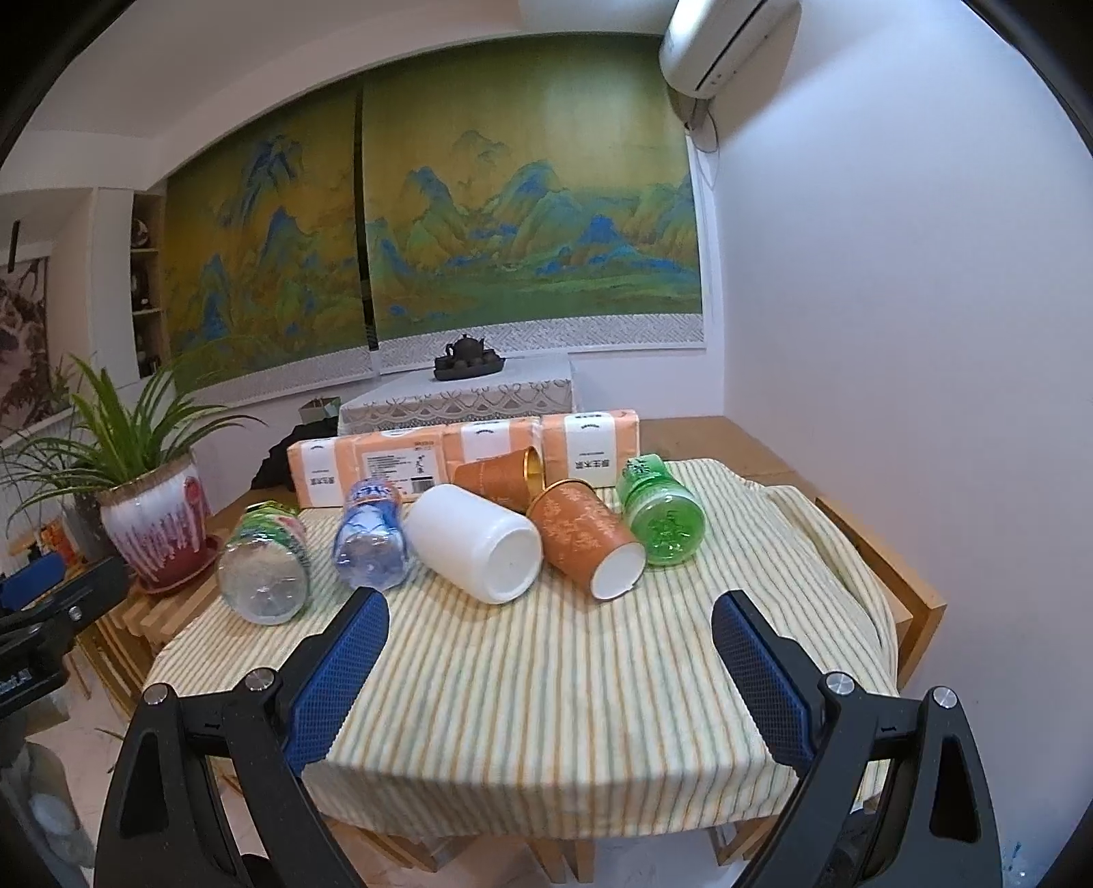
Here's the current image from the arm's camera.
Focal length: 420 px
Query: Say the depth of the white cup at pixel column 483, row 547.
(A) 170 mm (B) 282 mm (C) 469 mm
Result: B
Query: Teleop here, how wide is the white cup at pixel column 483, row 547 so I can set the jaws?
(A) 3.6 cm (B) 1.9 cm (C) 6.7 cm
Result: C
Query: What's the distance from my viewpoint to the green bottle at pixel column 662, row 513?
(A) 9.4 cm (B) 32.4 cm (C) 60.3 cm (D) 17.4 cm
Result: B
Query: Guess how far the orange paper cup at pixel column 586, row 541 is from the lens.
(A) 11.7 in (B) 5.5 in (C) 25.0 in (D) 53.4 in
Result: A
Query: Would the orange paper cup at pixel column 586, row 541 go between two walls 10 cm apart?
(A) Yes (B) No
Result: A
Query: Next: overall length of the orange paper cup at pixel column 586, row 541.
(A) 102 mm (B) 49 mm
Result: A
